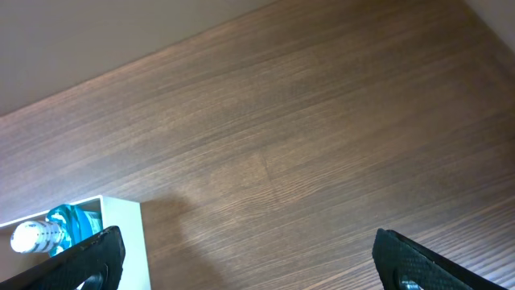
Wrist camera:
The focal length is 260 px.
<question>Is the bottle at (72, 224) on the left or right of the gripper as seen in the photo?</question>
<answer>left</answer>
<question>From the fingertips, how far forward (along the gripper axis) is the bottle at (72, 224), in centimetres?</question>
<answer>roughly 17.0 cm</answer>
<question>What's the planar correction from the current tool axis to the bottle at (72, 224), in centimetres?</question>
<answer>left 22.1 cm; down 14.6 cm</answer>
